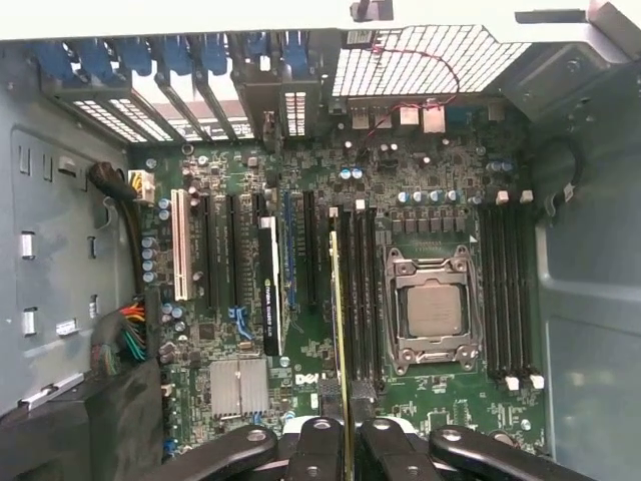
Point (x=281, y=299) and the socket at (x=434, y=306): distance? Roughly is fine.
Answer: 13 cm
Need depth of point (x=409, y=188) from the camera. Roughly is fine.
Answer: 33 cm
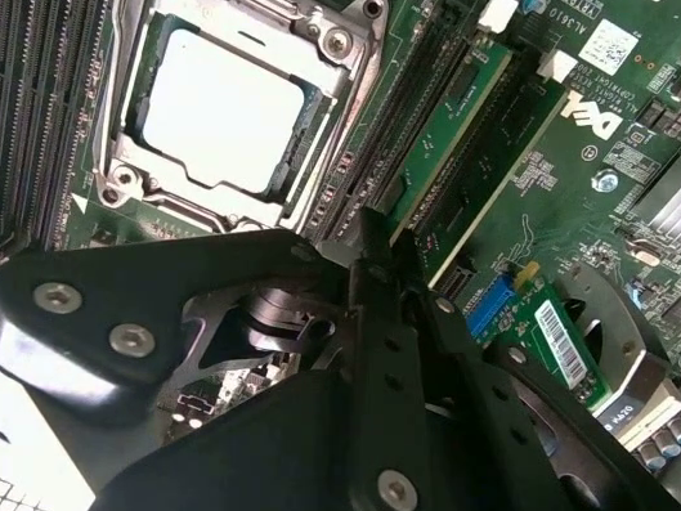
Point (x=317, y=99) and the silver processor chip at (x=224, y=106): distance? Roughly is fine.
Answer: 3 cm
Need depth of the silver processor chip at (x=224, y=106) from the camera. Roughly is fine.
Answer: 16 cm
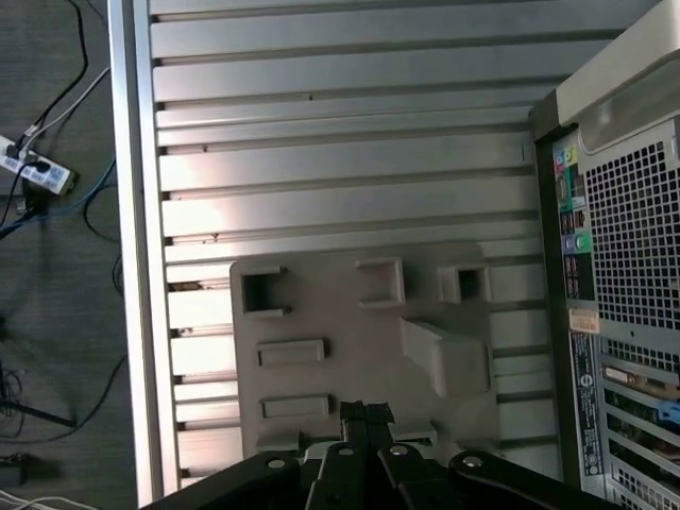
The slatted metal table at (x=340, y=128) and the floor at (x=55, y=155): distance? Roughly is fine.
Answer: 116 cm
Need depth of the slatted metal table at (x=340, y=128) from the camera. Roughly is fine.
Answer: 37 cm
